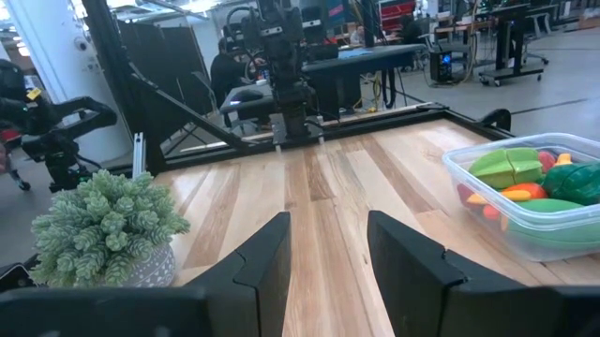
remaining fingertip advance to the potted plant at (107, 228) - 14.9cm.
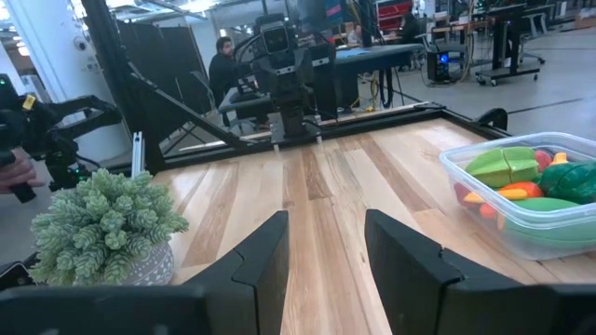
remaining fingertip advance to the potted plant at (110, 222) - 15.2cm.
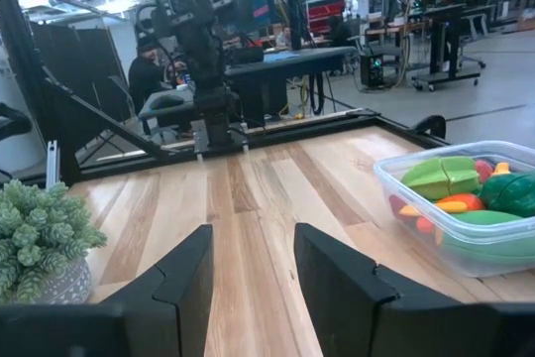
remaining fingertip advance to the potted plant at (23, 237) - 15.3cm.
